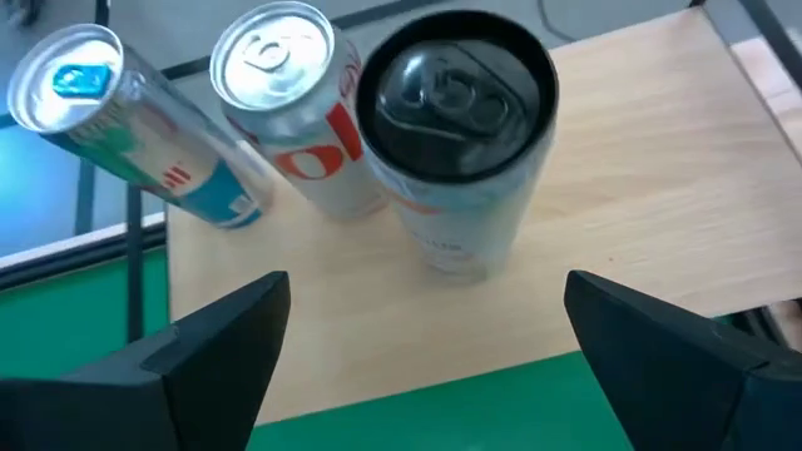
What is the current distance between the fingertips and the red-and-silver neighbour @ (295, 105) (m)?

Approx. 0.096 m

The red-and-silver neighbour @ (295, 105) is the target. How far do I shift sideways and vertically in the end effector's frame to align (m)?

Left 0.051 m, up 0.043 m

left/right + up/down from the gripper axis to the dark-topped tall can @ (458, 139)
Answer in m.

Right 0.006 m, up 0.038 m

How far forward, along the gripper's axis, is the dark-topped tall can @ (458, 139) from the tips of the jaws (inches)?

Approx. 0.7 in

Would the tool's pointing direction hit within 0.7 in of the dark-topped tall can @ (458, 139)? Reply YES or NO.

NO

